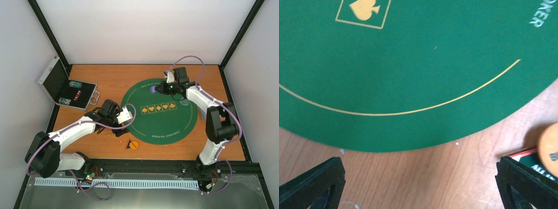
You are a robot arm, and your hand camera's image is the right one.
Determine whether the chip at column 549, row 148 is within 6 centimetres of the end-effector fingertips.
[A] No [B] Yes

A

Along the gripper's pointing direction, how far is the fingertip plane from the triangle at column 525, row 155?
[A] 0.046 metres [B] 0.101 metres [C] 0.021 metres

A

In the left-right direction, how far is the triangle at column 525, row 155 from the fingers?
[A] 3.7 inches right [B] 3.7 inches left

A

